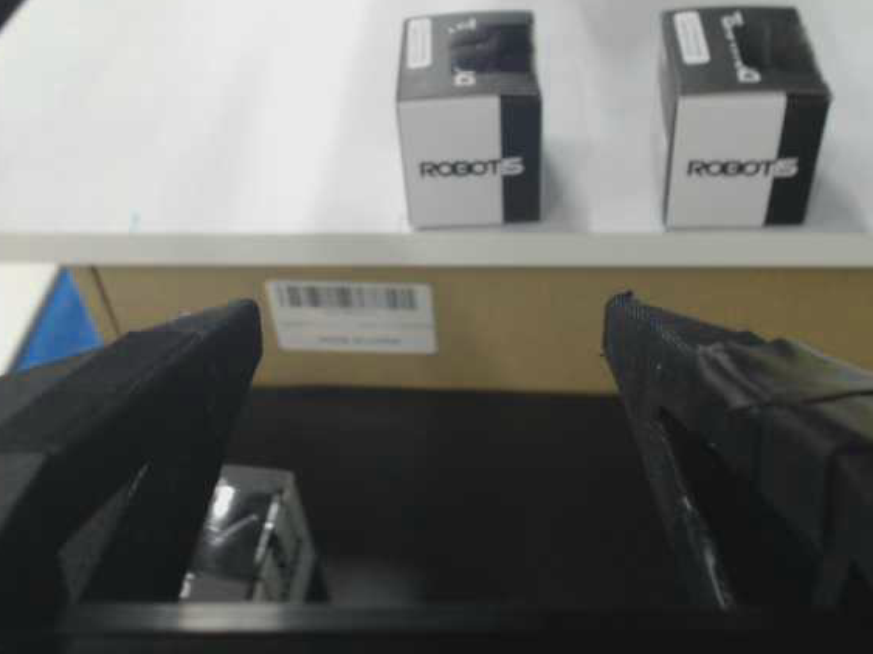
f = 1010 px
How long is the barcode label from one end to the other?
7 cm
